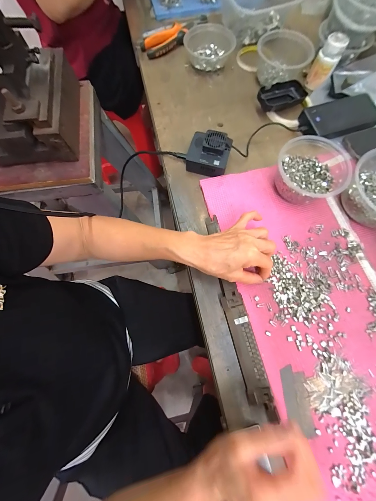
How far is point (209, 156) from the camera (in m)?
0.367
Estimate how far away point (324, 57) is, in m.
0.406
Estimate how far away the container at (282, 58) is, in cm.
44.8
